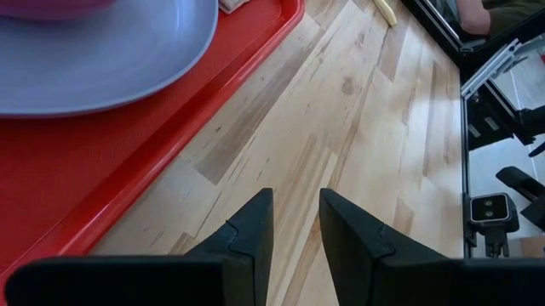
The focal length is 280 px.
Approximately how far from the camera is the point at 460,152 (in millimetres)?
478

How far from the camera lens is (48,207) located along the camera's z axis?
146mm

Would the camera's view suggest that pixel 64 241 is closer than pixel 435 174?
Yes

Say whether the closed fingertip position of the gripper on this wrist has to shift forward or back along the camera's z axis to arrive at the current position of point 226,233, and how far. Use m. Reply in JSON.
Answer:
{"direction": "back", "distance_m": 0.040}

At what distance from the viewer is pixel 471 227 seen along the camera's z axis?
0.384 m

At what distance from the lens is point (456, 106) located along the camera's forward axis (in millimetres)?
553

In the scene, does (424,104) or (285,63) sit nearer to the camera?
(285,63)

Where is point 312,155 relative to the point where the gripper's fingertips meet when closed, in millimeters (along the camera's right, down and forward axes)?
(28, -18, 164)

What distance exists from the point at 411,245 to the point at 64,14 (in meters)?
0.193

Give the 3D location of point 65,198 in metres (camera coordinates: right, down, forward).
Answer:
(-0.116, 0.024, 0.152)

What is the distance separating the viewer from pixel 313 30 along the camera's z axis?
363 millimetres

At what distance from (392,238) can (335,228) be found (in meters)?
0.020

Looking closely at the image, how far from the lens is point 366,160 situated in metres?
0.320

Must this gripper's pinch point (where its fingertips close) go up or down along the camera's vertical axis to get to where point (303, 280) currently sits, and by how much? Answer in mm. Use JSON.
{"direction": "down", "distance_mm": 79}

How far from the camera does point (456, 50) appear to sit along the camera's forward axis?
0.640m

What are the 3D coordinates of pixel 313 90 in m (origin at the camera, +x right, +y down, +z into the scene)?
(0.045, -0.074, 0.314)

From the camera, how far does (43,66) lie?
16.7 centimetres

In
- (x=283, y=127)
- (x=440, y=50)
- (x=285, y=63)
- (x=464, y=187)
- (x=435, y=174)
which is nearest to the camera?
(x=283, y=127)

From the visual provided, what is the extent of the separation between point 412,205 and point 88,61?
354mm

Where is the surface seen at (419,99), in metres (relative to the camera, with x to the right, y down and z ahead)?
(0.246, -0.096, 0.466)

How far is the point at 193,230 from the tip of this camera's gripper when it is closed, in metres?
0.104

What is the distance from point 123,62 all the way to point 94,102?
0.057m

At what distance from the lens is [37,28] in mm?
173

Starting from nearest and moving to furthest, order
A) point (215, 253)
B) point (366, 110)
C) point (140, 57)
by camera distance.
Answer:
point (215, 253) < point (140, 57) < point (366, 110)

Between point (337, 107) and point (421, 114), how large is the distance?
205 mm

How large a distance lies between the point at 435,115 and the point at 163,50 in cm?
45.2

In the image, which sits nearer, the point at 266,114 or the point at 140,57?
the point at 140,57
